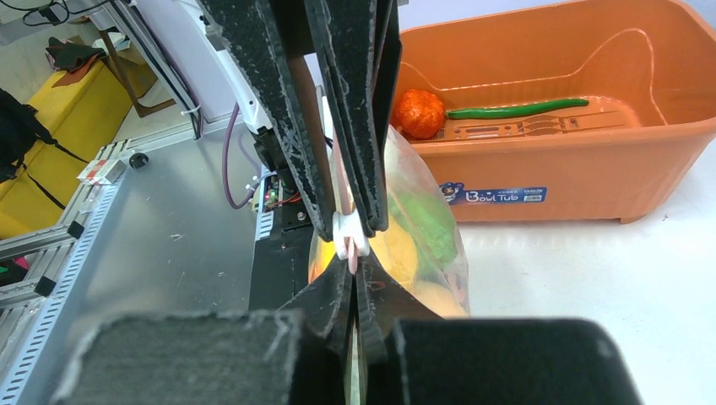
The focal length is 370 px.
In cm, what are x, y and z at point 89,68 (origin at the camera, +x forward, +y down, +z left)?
(249.3, -94.8, 185.9)

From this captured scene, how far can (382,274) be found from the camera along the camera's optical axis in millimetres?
105

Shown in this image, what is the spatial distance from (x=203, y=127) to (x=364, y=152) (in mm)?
842

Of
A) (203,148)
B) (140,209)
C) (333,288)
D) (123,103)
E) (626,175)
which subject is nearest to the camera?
(333,288)

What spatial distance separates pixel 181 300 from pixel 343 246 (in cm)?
50.5

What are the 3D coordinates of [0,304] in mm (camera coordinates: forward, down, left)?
(616, 168, 610)

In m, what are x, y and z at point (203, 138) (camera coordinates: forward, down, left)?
(0.832, -0.154, 0.357)

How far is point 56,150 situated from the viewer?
6.999ft

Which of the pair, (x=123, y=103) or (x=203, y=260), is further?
(x=123, y=103)

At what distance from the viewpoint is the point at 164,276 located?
1.896ft

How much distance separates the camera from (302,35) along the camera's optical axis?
0.101 meters

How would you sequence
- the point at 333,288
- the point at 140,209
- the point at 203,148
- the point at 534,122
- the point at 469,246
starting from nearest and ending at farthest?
the point at 333,288, the point at 469,246, the point at 534,122, the point at 140,209, the point at 203,148

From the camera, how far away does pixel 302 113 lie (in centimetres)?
10.5

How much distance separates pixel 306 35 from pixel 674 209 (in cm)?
52.8

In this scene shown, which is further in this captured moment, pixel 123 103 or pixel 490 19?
pixel 123 103

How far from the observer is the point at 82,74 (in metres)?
2.468

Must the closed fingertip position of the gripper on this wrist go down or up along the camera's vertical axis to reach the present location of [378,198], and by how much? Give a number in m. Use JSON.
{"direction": "up", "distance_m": 0.020}

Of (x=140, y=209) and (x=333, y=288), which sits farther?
(x=140, y=209)

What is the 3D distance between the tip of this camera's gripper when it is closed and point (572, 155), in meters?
0.299

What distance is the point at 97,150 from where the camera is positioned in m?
2.410

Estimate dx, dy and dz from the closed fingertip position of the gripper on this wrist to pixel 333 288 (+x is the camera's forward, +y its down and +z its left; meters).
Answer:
(-0.056, 0.004, 0.005)

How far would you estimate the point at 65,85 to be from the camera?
2440 millimetres

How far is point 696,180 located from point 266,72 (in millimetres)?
581

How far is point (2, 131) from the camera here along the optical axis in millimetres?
1852

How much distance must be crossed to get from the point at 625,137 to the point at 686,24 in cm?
22.2

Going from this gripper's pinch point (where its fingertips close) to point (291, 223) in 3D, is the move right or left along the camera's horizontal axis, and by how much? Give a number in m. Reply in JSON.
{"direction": "left", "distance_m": 0.105}

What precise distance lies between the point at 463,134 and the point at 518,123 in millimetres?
88
